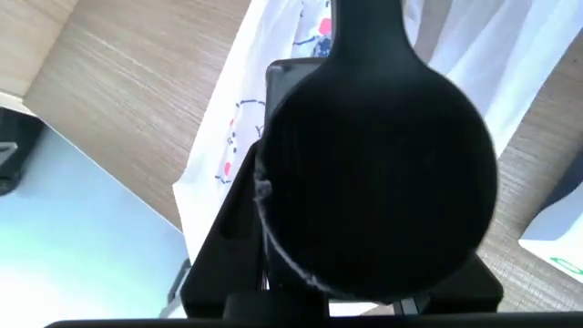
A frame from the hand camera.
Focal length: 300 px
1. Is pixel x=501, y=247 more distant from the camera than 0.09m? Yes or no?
Yes.
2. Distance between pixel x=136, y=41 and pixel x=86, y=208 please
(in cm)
125.9cm.
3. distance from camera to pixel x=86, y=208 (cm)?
133.2cm.
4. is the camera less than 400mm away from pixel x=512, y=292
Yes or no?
Yes.
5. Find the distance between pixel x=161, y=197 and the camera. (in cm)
31.6cm.
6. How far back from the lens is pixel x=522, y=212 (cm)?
22.3cm.
